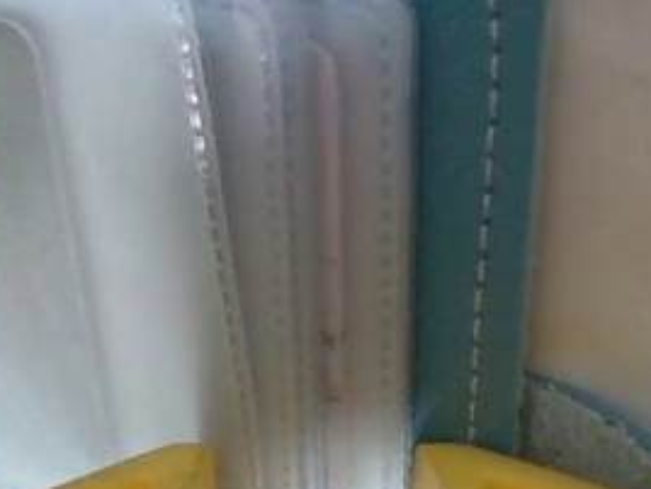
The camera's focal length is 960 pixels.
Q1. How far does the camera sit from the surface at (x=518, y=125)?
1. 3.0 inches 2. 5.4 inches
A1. 1

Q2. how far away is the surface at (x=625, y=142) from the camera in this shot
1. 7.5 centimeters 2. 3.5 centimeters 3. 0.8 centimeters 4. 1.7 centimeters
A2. 1

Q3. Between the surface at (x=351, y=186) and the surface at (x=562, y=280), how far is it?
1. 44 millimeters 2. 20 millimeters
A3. 2

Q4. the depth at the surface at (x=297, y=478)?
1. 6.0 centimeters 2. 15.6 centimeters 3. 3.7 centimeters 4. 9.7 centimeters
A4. 4

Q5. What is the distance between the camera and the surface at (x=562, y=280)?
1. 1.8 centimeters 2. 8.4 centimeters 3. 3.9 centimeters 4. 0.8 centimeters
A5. 2

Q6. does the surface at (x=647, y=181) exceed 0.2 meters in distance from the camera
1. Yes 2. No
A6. 2

